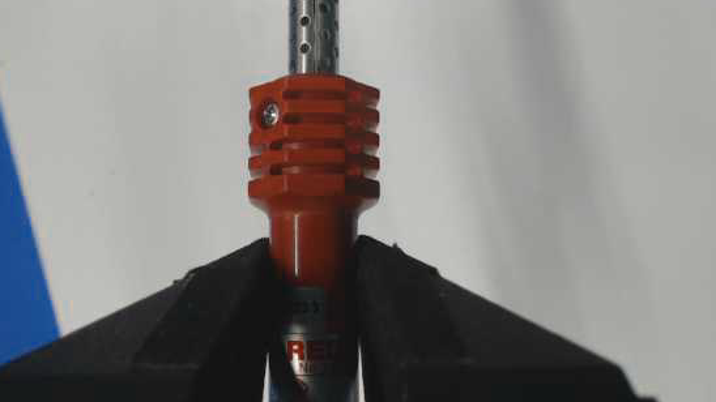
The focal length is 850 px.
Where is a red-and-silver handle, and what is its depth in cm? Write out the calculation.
Location: (314, 336)
Endpoints: (259, 207), (365, 207)
Span in the image = 365 - 259 = 106 px
Real span ≈ 1.9 cm
Depth = focal length × real span / span in the image = 850 × 1.9 / 106 = 15.2 cm
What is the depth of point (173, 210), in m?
0.244
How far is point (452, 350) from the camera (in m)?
0.090
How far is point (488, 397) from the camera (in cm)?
7.8
